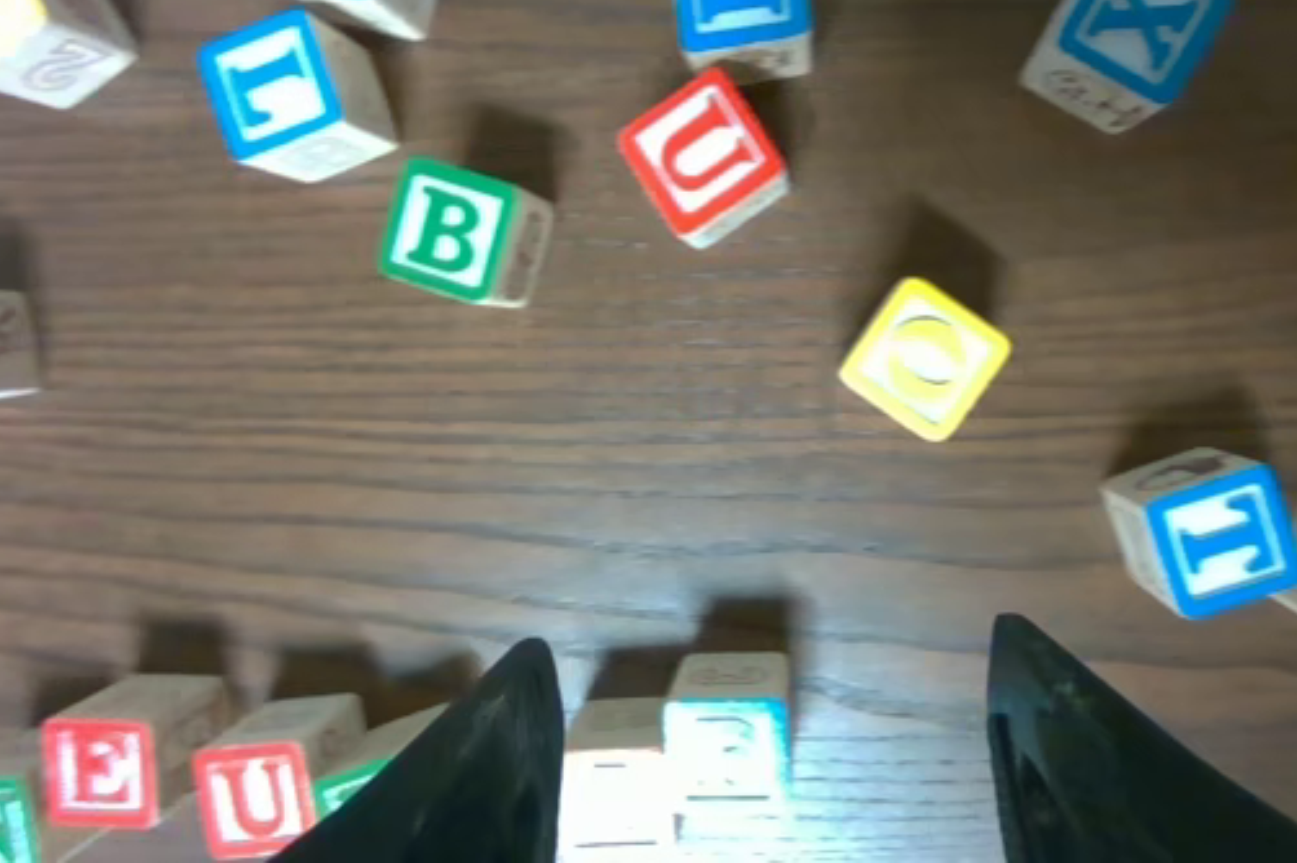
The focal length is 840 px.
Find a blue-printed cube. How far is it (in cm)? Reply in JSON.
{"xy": [1140, 14], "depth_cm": 18.8}
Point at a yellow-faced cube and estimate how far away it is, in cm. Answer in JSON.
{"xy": [928, 355], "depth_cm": 19.7}
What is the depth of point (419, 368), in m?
0.238
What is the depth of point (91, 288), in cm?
24.4
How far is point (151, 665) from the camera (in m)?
0.251
